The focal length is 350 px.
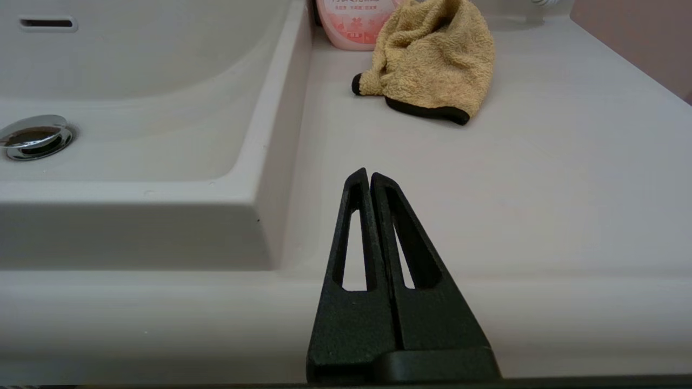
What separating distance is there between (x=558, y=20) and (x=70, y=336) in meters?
0.614

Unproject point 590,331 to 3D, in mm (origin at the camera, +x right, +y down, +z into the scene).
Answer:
(127, 69, 179)

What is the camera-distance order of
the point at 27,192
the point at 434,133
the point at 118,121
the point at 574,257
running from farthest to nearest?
the point at 118,121 > the point at 434,133 > the point at 574,257 > the point at 27,192

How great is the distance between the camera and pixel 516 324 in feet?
0.589

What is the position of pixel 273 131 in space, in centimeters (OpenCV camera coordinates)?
(-4.4, -4.1, 21.3)

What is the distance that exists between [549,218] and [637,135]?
14.5 centimetres

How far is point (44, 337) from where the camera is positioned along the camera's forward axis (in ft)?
0.590

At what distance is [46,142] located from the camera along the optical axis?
0.375 meters

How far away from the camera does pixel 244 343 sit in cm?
17.8

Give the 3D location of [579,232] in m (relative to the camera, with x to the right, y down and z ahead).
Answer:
(0.152, 0.022, 0.225)

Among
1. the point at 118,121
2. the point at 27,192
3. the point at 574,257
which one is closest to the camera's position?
the point at 27,192

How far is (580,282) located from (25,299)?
305mm

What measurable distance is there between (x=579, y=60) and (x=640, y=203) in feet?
0.751

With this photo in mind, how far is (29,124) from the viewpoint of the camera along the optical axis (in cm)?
39.6

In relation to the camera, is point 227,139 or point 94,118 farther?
point 94,118

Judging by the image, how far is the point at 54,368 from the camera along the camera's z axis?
0.599 ft

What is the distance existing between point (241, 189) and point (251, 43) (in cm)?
29.8

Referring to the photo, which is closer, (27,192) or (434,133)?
(27,192)

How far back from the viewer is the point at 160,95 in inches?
16.97

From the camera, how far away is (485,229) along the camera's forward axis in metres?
0.227

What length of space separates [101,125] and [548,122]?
0.481 metres

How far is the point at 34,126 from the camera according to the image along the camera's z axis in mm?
394

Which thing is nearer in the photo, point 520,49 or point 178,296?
point 178,296
